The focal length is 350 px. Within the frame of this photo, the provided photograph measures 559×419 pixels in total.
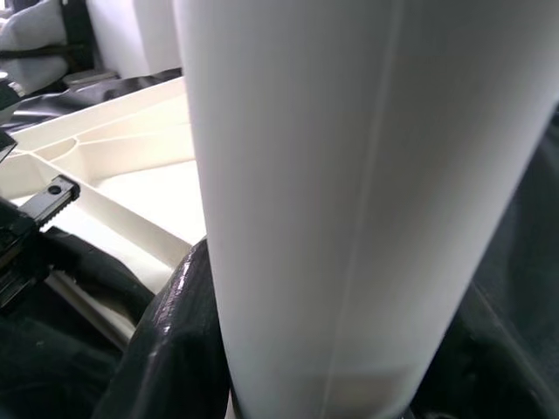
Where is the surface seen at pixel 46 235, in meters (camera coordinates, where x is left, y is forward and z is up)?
(0.130, 0.195, -0.016)

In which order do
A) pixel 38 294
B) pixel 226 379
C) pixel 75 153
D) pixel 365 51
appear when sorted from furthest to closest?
pixel 75 153
pixel 38 294
pixel 226 379
pixel 365 51

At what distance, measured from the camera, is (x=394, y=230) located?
0.052m

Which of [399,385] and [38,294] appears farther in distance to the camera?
[38,294]

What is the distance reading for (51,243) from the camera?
193 millimetres

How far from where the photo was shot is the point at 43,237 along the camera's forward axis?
19.4 cm

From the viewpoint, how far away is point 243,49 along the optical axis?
45 millimetres

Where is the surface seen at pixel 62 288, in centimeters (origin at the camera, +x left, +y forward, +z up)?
(12.1, 19.5, -4.6)

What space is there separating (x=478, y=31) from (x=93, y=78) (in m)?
0.973

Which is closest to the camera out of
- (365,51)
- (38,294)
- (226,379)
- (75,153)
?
(365,51)

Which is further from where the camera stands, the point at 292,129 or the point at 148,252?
the point at 148,252

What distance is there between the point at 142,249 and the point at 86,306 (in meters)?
0.047

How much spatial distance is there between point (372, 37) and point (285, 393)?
5.5 cm

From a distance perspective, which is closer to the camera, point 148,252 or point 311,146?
point 311,146

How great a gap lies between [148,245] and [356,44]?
8.08 inches

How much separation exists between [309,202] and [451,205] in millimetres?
21

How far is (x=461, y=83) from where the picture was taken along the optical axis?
41 mm

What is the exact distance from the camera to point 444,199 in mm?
51

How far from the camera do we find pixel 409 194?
0.162 feet

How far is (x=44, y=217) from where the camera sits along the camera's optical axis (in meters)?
0.199

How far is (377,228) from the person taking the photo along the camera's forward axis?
0.052 metres

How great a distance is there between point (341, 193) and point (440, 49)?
0.84 inches

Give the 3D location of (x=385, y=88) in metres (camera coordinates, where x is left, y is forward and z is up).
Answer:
(-0.013, 0.042, 0.014)
